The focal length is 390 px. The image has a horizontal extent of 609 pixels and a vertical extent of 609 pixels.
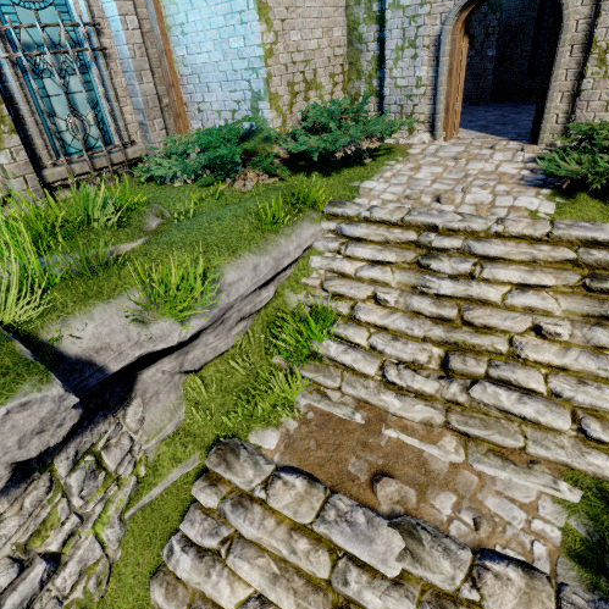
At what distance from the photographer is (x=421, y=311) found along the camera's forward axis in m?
5.71

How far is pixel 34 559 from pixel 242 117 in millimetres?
7707

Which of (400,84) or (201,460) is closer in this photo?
(201,460)

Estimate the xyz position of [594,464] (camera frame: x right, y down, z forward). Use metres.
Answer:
(3.10, 1.70, 4.38)

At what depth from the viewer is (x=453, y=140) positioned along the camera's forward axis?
349 inches

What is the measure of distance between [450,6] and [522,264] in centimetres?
562

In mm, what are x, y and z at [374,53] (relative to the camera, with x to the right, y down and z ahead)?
(1612, -5870, 8855)

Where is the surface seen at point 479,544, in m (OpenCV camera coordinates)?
(1.78, 2.45, 4.19)

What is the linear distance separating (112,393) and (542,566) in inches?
198

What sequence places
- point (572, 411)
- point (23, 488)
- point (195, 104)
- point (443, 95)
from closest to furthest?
point (23, 488)
point (572, 411)
point (443, 95)
point (195, 104)

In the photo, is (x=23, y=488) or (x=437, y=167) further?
(x=437, y=167)

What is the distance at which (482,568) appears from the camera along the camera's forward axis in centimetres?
395

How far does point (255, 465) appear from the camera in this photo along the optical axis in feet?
16.6

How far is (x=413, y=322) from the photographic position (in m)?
5.71

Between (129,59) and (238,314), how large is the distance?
6119mm

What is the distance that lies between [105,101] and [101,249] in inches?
187

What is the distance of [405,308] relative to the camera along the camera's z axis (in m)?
5.89

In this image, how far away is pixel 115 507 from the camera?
498cm

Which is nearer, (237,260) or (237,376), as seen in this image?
(237,260)

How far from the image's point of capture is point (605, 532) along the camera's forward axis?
4.10 metres

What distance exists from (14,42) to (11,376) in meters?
6.81

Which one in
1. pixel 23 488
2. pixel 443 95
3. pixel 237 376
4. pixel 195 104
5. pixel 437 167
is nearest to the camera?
pixel 23 488

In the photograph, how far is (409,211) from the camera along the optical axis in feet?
21.9
